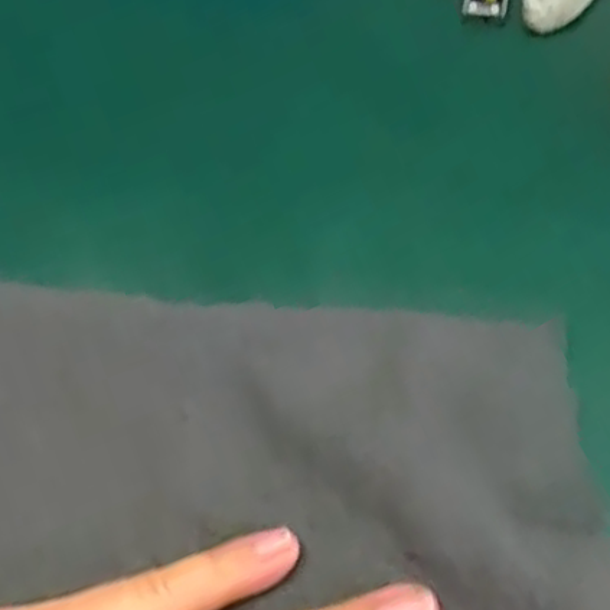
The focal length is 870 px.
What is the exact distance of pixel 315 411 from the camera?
0.743ft

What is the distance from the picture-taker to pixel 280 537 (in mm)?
212

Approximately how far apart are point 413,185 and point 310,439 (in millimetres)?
378

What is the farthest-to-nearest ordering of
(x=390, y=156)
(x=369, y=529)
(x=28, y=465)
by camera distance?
(x=390, y=156), (x=28, y=465), (x=369, y=529)

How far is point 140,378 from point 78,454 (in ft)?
0.082

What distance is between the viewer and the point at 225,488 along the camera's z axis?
0.227 meters

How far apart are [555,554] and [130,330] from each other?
0.414 feet

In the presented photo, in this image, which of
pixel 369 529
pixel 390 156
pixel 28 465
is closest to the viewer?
pixel 369 529

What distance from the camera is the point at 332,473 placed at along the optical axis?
218mm

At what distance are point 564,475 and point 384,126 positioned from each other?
38.1cm

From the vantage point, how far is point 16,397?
24.4 centimetres

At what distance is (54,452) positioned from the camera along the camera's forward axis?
0.237m

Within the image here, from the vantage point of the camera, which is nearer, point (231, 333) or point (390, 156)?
point (231, 333)

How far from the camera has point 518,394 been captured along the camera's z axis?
0.229 metres

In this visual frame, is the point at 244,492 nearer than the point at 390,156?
Yes

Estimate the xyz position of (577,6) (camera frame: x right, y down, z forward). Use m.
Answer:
(0.102, -0.112, 0.312)

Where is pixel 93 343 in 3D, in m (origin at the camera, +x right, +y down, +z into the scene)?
(-0.059, 0.011, 0.247)

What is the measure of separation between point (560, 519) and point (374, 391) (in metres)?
0.056

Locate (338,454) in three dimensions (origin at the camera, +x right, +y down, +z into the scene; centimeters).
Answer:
(0.8, 3.7, 22.0)

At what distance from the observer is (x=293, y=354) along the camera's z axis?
0.769 feet

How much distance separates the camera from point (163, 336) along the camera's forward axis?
0.244 meters

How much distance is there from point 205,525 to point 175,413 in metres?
0.031
